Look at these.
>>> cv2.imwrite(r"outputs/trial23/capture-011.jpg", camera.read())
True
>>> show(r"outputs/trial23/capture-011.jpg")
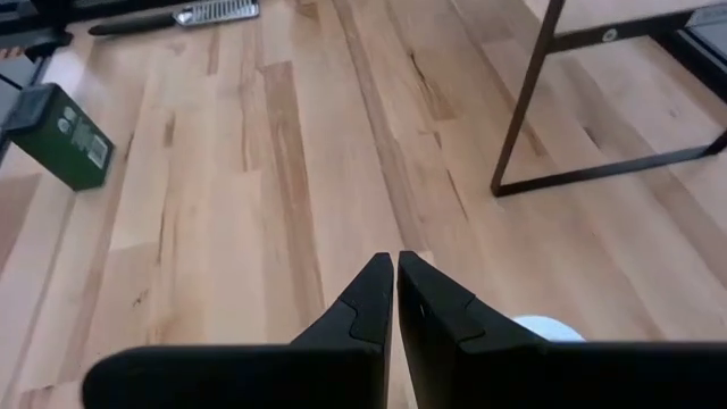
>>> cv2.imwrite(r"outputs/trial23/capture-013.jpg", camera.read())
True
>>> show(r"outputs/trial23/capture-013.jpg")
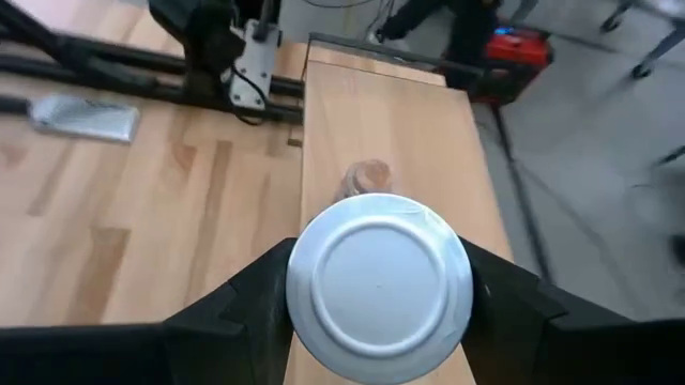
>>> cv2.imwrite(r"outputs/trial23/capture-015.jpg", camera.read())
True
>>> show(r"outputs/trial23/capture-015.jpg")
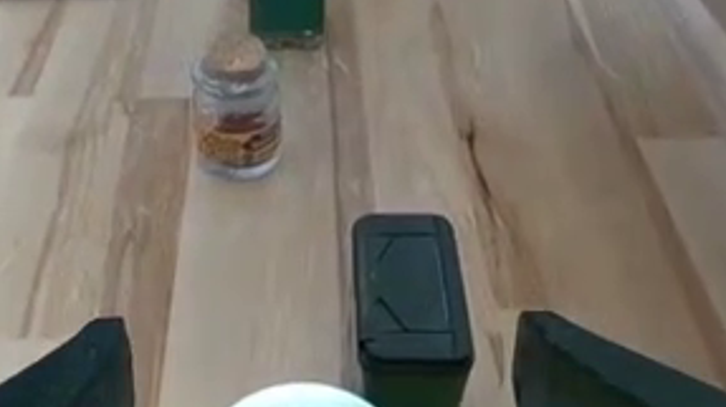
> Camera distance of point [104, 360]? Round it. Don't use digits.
three inches
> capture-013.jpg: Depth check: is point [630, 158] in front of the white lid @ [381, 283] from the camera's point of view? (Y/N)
N
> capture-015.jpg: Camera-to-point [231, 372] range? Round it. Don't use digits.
twelve inches
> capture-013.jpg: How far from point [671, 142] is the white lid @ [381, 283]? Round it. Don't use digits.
one hundred thirty-four inches
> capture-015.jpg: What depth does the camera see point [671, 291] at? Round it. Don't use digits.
fourteen inches
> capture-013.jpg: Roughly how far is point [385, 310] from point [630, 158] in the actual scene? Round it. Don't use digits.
one hundred fourteen inches
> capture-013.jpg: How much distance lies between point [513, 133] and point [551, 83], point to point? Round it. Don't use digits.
thirty inches
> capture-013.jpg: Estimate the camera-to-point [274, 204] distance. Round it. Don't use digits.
eighteen inches
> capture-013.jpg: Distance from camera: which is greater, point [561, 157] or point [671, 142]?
point [671, 142]
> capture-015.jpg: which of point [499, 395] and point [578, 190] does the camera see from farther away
point [578, 190]
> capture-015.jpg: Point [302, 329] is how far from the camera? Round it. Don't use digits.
thirteen inches
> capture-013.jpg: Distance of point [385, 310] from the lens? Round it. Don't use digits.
three inches
